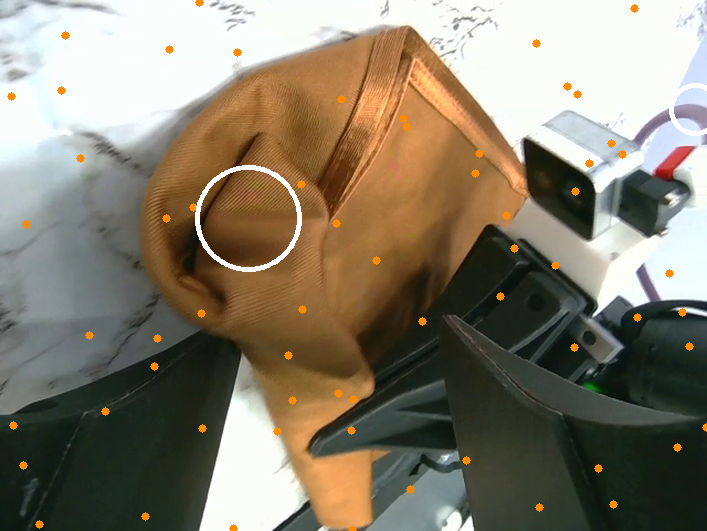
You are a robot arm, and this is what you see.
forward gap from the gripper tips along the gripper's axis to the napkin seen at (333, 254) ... 0.030 m
